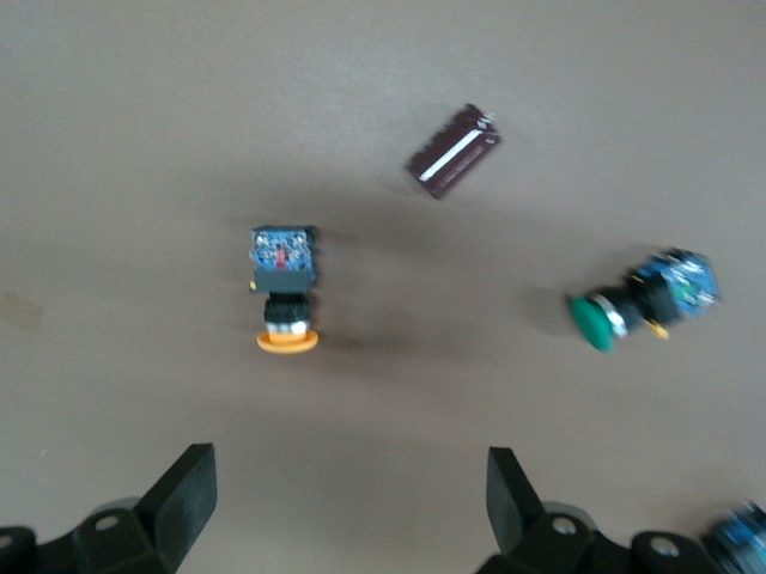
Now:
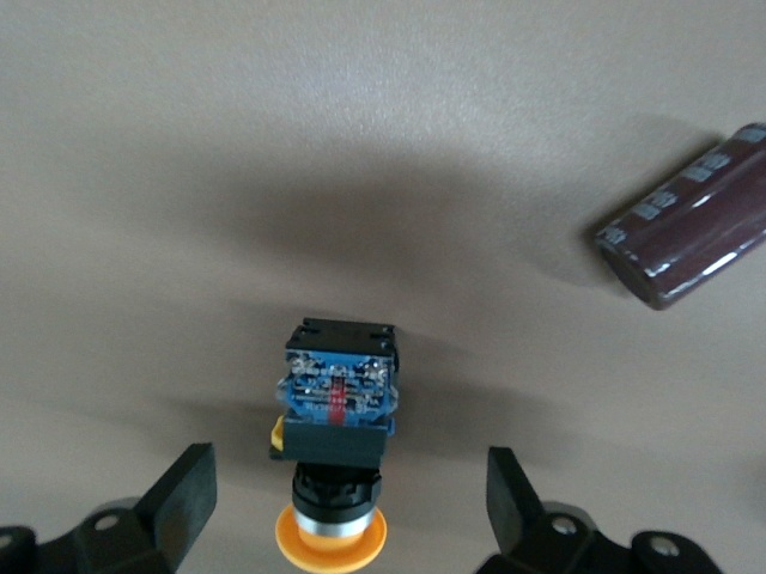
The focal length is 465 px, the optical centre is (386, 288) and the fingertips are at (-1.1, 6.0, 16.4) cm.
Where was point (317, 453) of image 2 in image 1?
[273, 287]
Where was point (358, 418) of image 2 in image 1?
[291, 266]
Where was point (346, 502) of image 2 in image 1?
[290, 313]
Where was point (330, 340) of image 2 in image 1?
[276, 227]
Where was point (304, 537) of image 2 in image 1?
[271, 337]
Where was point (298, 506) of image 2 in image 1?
[267, 319]
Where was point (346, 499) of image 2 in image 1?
[290, 312]
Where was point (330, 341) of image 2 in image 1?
[276, 229]
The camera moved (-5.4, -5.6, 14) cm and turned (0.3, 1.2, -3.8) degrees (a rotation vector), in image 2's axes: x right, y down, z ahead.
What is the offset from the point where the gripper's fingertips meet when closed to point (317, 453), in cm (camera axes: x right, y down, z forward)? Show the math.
In image 1: (273, 287)
Lens distortion: small
Without the rotation = (273, 287) rotated by (-0.3, -1.2, 3.8) degrees = (263, 282)
Parallax in y = 282 − 453 = -171 px
Pixels from centre = 282 − 288 = -6 px
Depth = (focal length × move down − pixels from centre × move ahead) ÷ parallax = (465 × (-5.6) − (-6) × 14) ÷ (-171) = (-2604 − (-84)) ÷ (-171) = -2520 ÷ (-171) = 14.7 cm
Right of the camera = (x − centre x) × depth ÷ focal length = (317 − 386) × 14.7 ÷ 465 = -2.2 cm
Down from the camera = (y − centre y) × depth ÷ focal length = (453 − 288) × 14.7 ÷ 465 = 5.2 cm
From the fingertips = (right, down, depth) − fingertips = (-2.2, 5.2, 14.7) − (-1.1, 6.0, 16.4) = (-1.1, -0.8, -1.7) cm
Between the fingers? yes
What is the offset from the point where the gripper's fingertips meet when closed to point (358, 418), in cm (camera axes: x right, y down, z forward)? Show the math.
In image 1: (291, 266)
Lens distortion: small
Without the rotation = (291, 266) rotated by (-0.3, -1.2, 3.8) degrees = (282, 262)
Parallax in y = 262 − 418 = -156 px
Pixels from centre = 262 − 288 = -26 px
Depth = (focal length × move down − pixels from centre × move ahead) ÷ parallax = (465 × (-5.6) − (-26) × 14) ÷ (-156) = (-2604 − (-364)) ÷ (-156) = -2240 ÷ (-156) = 14.4 cm
Right of the camera = (x − centre x) × depth ÷ focal length = (358 − 386) × 14.4 ÷ 465 = -0.9 cm
Down from the camera = (y − centre y) × depth ÷ focal length = (418 − 288) × 14.4 ÷ 465 = 4.0 cm
From the fingertips = (right, down, depth) − fingertips = (-0.9, 4.0, 14.4) − (-1.1, 6.0, 16.4) = (0.2, -2.0, -2.0) cm
Between the fingers? no
